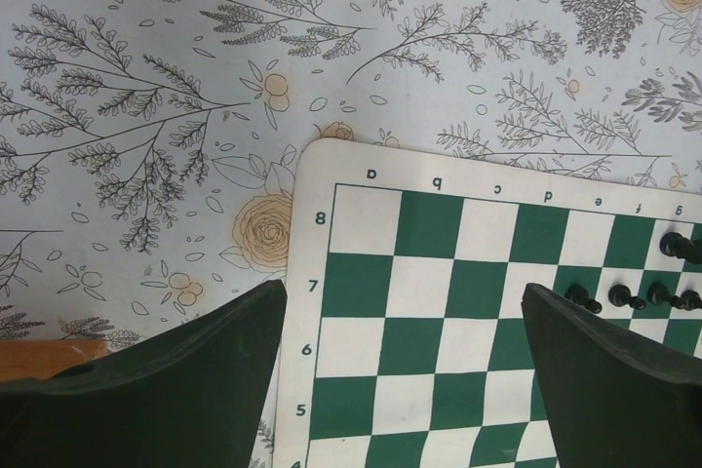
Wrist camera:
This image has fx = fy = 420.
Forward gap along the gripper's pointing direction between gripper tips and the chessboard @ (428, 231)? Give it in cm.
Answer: 7.5 centimeters.
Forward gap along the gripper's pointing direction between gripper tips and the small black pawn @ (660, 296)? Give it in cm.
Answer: 7.7 centimeters.
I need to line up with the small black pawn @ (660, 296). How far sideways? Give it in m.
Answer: 0.180 meters to the right.
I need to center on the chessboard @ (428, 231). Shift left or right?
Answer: Right.
